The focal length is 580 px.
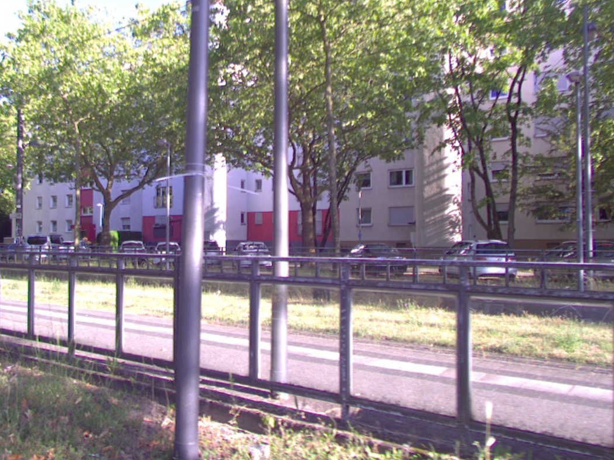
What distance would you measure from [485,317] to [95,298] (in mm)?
8314

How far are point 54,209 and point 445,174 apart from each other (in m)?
43.7

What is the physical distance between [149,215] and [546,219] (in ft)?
113

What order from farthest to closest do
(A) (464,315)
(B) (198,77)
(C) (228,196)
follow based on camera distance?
(C) (228,196)
(A) (464,315)
(B) (198,77)

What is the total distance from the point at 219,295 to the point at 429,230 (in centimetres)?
2645

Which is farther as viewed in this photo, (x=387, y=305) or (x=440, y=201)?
(x=440, y=201)

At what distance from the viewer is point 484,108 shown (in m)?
33.9

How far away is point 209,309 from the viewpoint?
36.3 feet

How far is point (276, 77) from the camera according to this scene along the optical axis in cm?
401

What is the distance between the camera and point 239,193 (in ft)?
163

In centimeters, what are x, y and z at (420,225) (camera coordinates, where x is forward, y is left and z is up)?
(3952, -726, 33)

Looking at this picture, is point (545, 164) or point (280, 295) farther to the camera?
point (545, 164)

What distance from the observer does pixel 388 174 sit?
148 ft

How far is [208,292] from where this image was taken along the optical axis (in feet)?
50.6

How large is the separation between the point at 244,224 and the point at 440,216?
17.9 meters

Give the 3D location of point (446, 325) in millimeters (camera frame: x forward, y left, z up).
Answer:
(9850, -2205, -1498)

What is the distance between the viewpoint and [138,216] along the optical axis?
56.3m

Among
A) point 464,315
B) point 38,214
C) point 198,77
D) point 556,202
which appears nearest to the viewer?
point 198,77

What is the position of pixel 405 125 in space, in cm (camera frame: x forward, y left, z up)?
(2252, -361, 381)

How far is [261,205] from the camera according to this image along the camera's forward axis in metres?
49.9

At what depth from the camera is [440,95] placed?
128 feet

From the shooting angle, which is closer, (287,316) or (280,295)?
(287,316)

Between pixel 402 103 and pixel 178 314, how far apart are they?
12236 mm
